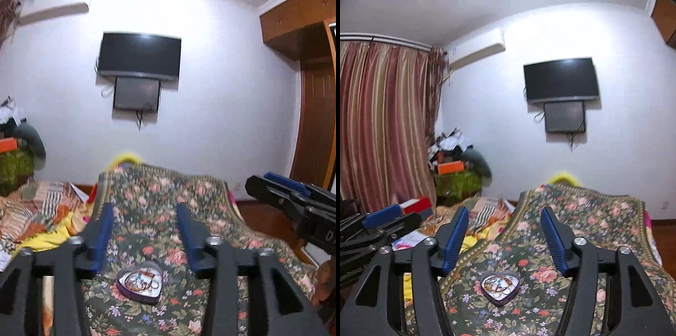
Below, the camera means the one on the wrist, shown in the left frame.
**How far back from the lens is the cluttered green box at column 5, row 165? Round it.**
~97 centimetres.

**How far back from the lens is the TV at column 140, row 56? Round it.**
~130 centimetres.

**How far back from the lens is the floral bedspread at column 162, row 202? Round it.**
~80 centimetres.

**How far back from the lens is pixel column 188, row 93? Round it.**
~154 centimetres.

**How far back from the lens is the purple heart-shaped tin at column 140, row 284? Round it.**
~31 centimetres.

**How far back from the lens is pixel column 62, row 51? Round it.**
~118 centimetres.

